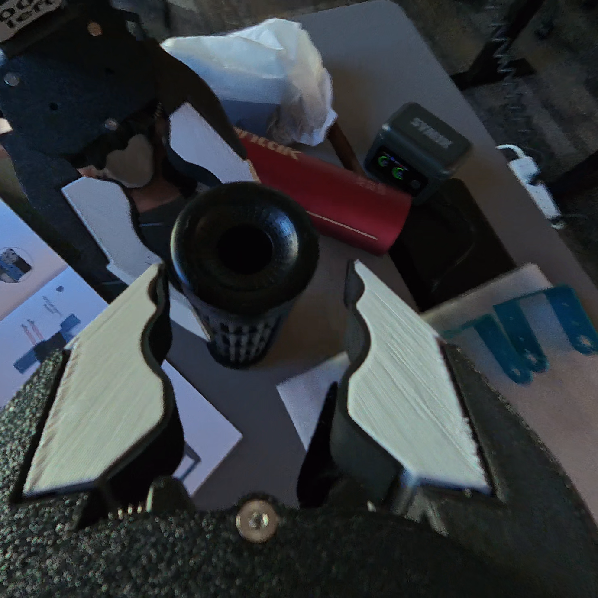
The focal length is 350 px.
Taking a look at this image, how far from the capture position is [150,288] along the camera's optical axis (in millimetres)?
110

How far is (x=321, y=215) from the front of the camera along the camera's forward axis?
0.975ft

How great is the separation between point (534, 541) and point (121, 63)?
0.695 feet

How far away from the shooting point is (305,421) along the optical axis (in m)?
0.28

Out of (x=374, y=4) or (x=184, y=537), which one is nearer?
(x=184, y=537)

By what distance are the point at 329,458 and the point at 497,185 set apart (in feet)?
1.08

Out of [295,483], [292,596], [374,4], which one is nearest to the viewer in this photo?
[292,596]

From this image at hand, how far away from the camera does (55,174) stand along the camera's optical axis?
149 millimetres

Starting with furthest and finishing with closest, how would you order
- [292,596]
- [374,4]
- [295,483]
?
1. [374,4]
2. [295,483]
3. [292,596]

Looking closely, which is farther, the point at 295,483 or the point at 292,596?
the point at 295,483

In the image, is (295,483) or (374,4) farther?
(374,4)

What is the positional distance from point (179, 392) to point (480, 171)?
380 millimetres

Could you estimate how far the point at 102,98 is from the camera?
0.15 meters

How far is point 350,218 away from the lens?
295mm

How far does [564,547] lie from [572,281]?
39.1 cm

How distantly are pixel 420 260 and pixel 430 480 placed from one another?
308 mm

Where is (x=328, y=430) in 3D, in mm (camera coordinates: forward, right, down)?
(283, 21, 105)

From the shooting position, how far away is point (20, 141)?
0.14 m

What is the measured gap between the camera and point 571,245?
135.9 centimetres

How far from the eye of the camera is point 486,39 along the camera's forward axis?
1.65 m

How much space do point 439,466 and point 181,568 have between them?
4.6 centimetres

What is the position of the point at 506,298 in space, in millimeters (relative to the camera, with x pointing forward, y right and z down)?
(351, 190, 0)

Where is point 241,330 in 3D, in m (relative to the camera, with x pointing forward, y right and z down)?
(0.165, -0.029, 0.015)
